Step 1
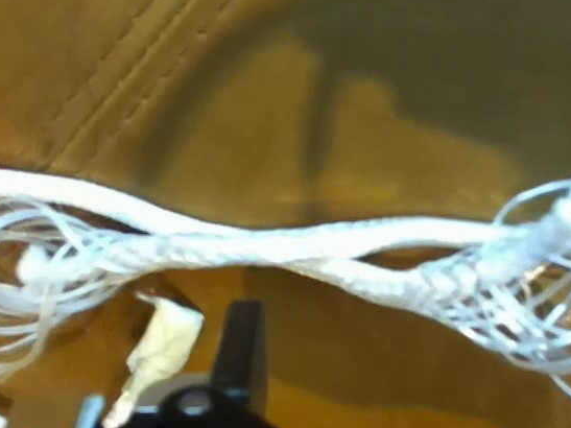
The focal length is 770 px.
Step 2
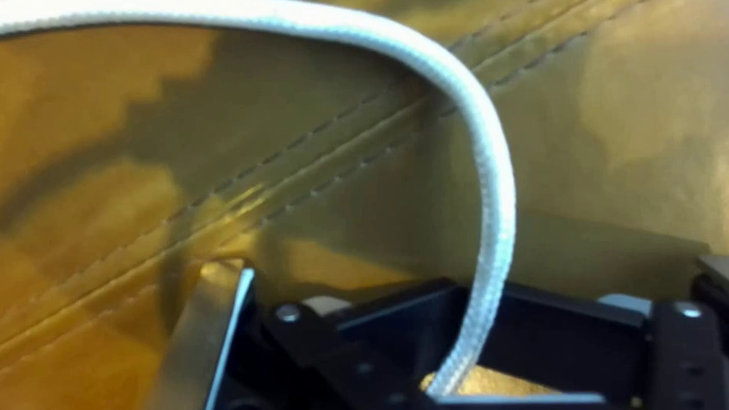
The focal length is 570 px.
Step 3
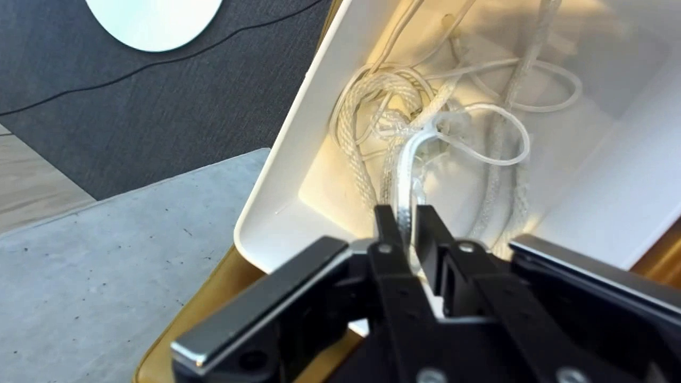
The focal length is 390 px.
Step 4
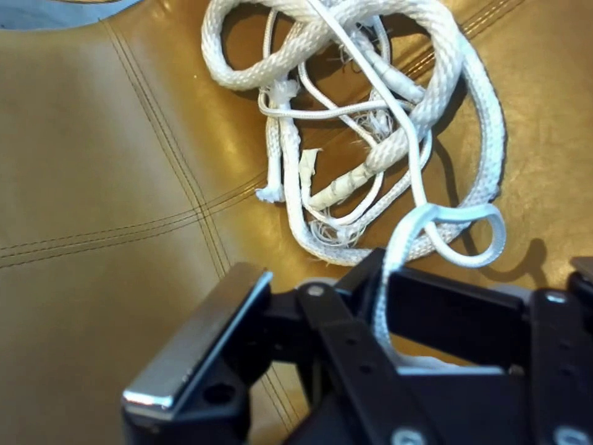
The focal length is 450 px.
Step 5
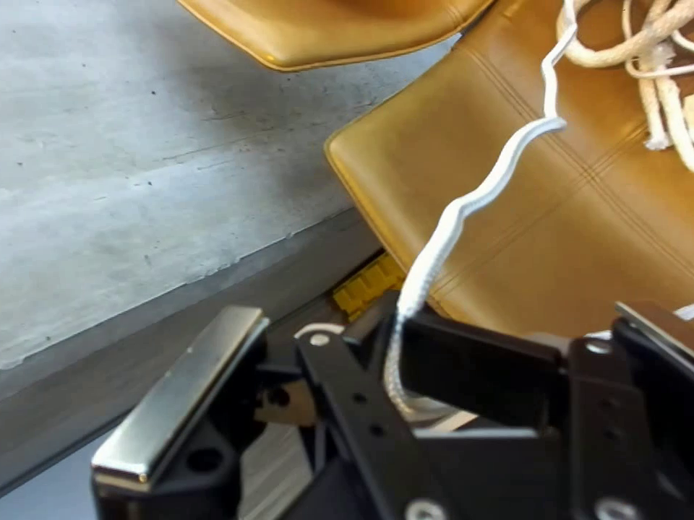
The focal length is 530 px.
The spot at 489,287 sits 50.8 centimeters from the camera.
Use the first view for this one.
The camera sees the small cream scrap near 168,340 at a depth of 18.8 centimeters.
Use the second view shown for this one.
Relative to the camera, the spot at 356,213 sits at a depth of 13.5 centimeters.
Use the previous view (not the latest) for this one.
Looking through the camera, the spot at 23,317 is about 30.0 centimeters away.
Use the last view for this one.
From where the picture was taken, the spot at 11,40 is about 59.7 centimeters away.
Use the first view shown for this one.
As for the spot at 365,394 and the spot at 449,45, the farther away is the spot at 365,394.
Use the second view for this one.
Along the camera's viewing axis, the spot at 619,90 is 13.0 centimeters out.
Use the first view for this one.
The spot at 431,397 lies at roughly 18.8 centimeters from the camera.
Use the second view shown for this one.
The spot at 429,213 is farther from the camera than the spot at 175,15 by 2.1 centimeters.
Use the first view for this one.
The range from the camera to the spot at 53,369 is 20.0 centimeters.
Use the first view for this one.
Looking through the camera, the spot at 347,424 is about 19.4 centimeters away.
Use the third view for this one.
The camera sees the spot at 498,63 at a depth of 42.1 centimeters.
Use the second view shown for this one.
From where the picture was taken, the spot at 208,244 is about 13.4 centimeters away.
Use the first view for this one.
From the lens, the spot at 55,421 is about 11.2 centimeters away.
